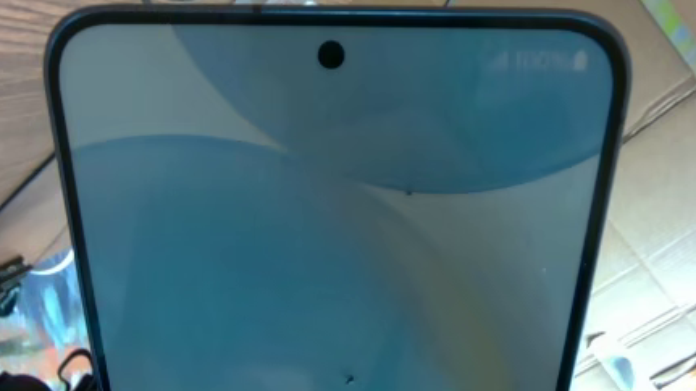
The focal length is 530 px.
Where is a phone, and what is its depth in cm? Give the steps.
Location: (336, 163)
Opposite edges: (79, 274), (590, 274)
Apparent size = 590 − 79 = 511 px
Actual size ≈ 7.1 cm
Depth = focal length × actual size / apparent size = 530 × 7.1 / 511 = 7.4 cm
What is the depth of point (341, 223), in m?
0.070
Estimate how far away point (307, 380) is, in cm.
7.9
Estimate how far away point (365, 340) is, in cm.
7.6
